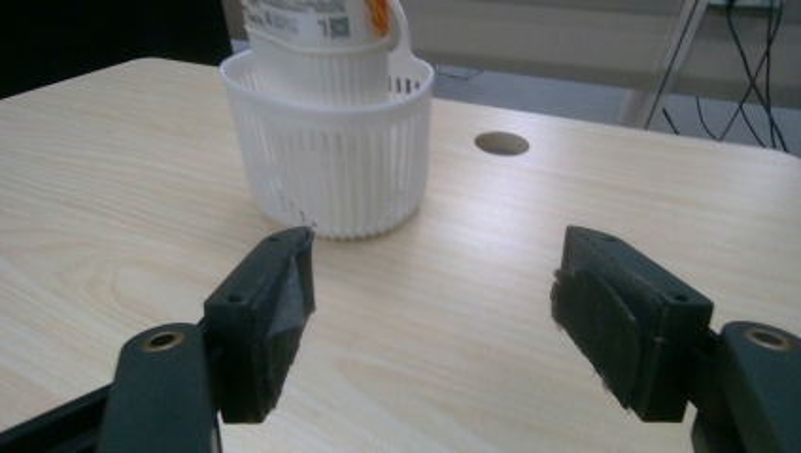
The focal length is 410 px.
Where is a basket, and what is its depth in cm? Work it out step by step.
Location: (325, 157)
Edge pixels: (244, 163), (429, 108)
Apparent span = √((429 − 244)² + (163 − 108)²) = 193 px
Actual span ≈ 12.0 cm
Depth = focal length × actual span / apparent span = 410 × 12.0 / 193 = 25.5 cm
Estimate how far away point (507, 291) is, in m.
0.236
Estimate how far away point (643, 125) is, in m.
1.478
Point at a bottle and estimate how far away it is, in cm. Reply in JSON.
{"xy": [312, 36], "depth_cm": 19.4}
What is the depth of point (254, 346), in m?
0.069
